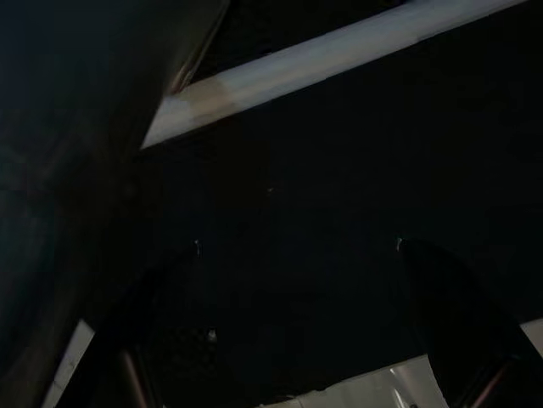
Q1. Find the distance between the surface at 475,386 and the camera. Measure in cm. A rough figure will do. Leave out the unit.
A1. 7

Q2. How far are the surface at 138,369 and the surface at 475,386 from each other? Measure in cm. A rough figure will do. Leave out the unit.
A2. 7

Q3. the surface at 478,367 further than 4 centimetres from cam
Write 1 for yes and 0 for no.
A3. 1

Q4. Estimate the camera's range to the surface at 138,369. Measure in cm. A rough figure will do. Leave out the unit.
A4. 7

